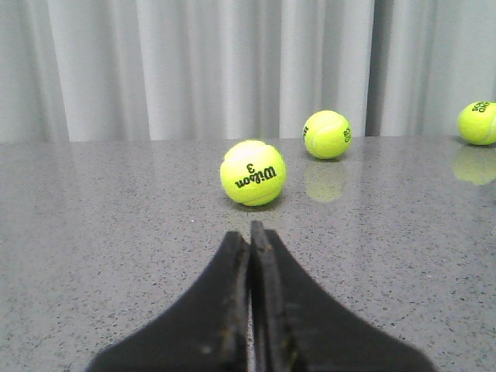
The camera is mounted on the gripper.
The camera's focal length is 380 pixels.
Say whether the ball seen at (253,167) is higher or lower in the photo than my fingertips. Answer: Higher
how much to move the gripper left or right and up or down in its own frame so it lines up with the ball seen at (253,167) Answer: Right by 0.3 inches; down by 2.0 inches
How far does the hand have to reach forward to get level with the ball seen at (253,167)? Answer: 9.4 inches
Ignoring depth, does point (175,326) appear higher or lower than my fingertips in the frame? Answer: Lower
